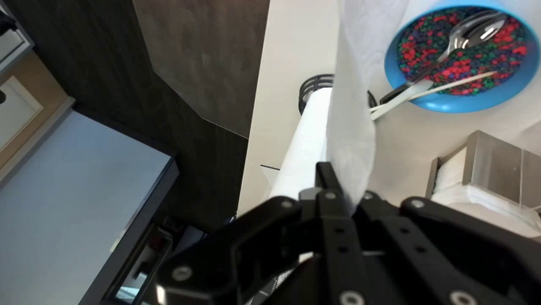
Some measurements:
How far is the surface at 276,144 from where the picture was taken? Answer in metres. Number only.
0.91
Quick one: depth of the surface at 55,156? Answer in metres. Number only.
3.63
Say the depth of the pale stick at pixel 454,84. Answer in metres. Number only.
0.43
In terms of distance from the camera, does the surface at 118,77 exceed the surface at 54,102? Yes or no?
No
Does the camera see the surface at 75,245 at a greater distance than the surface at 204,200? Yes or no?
No
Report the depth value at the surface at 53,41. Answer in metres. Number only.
2.88
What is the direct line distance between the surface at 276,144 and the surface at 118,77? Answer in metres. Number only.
2.60
